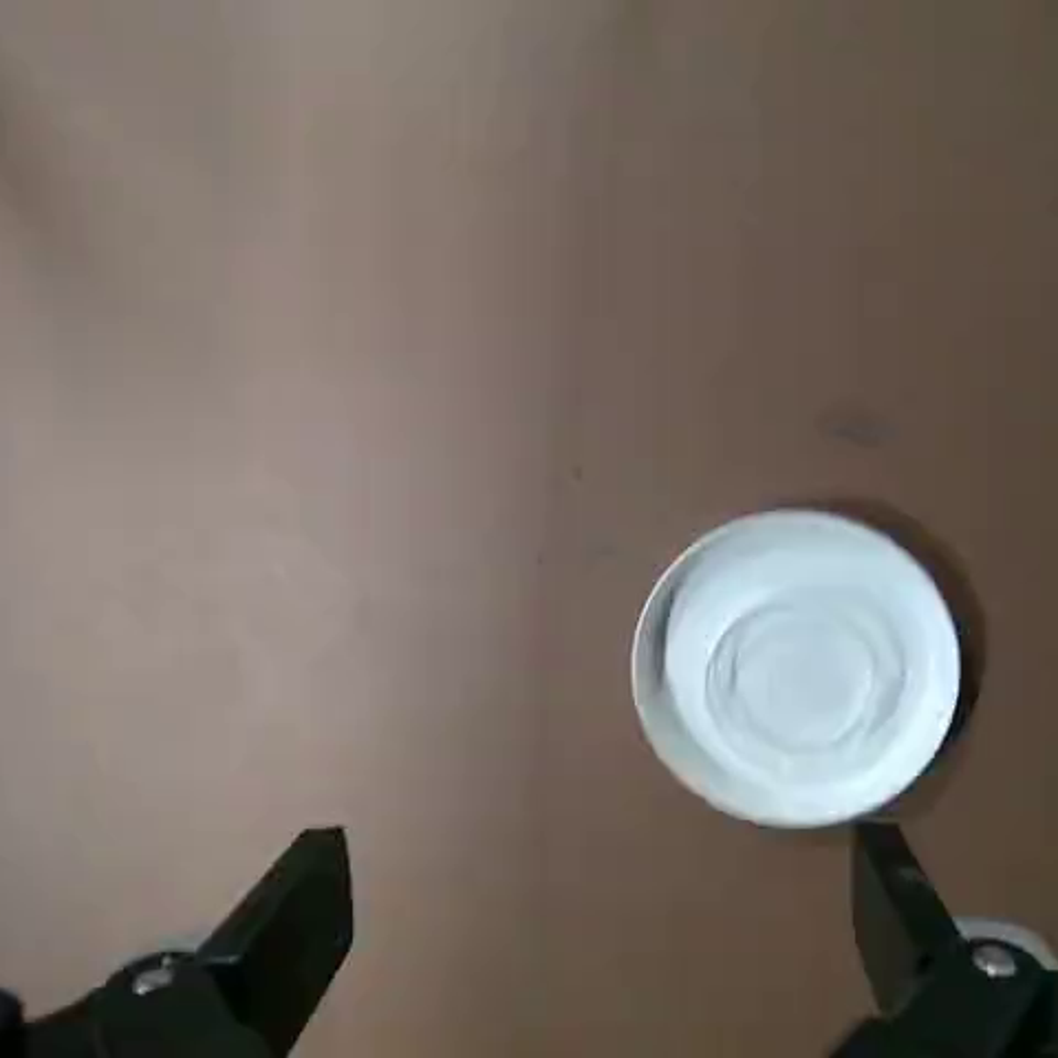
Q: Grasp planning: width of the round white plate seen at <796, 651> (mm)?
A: 186 mm
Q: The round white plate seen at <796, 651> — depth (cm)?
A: 50.0 cm
